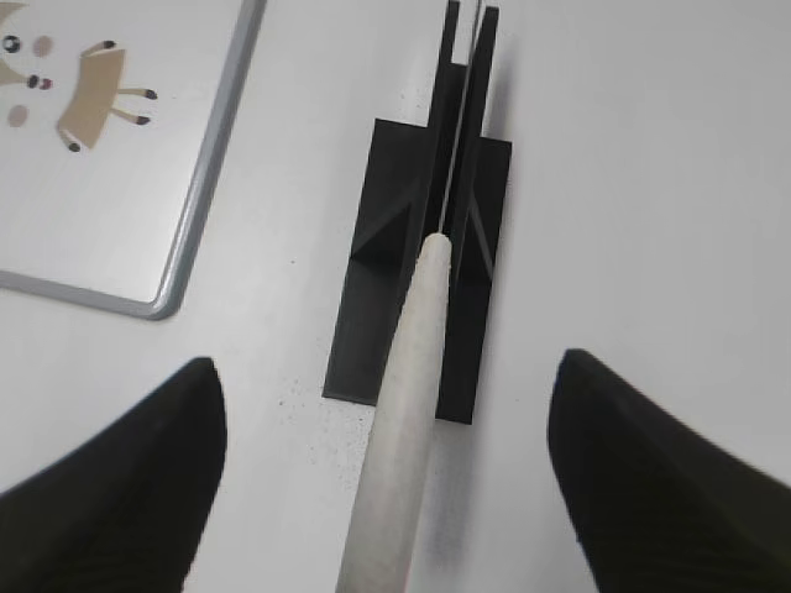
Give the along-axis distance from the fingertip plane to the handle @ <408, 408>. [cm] 4.5 centimetres.
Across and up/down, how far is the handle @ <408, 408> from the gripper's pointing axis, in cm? 0.5 centimetres right and 3.6 centimetres down.
